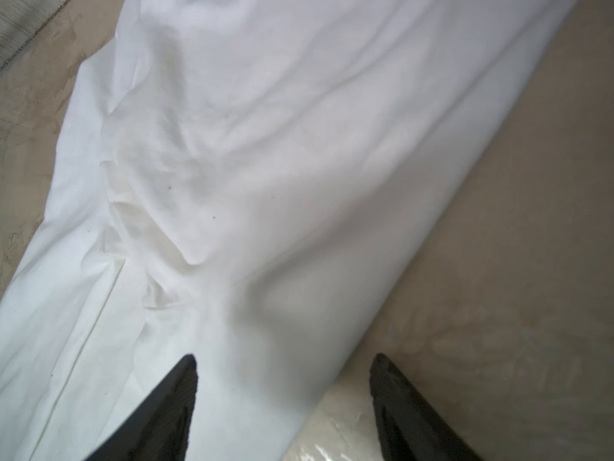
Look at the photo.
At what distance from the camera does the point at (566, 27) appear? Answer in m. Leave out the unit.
0.090
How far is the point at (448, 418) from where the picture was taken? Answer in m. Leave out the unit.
0.091
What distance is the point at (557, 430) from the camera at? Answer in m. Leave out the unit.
0.082
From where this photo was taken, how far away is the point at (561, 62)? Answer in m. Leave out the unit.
0.090
